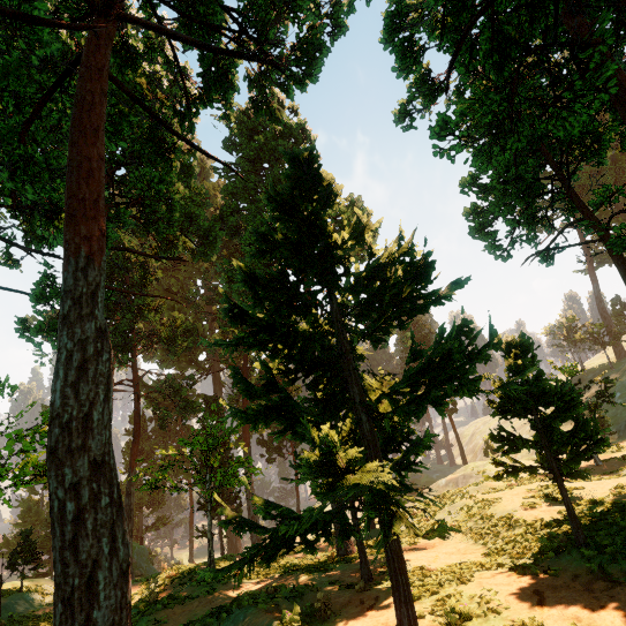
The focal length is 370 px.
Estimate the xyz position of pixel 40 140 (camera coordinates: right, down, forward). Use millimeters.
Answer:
(-11133, -7047, 15068)

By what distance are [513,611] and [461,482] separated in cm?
2793

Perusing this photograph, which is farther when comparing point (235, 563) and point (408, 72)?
point (408, 72)

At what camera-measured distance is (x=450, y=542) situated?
1673 centimetres

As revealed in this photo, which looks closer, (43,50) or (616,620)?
(43,50)

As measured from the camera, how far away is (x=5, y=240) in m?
17.1

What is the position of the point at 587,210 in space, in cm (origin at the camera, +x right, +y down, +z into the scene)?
(1257, -469, 1718)

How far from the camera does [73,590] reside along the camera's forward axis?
4.54m

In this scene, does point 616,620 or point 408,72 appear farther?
point 408,72

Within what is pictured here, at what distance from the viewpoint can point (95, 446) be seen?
531 centimetres

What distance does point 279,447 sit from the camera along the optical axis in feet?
145

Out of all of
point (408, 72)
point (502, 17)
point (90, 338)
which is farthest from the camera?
point (502, 17)

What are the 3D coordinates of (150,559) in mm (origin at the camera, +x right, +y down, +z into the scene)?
(-16731, 25366, 37216)

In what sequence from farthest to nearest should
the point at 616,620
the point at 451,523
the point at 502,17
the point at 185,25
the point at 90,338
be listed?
1. the point at 451,523
2. the point at 185,25
3. the point at 502,17
4. the point at 616,620
5. the point at 90,338

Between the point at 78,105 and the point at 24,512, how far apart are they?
5687 centimetres

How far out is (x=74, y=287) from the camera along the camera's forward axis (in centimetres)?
628

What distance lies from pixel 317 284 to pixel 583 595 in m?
9.31

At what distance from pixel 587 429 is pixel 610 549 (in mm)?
2962

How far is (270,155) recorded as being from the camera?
2353 centimetres

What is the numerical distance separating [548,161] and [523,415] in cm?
1378

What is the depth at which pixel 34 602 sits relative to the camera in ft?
74.2

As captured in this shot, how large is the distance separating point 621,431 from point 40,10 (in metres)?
51.1

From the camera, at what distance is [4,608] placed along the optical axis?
20.4 meters
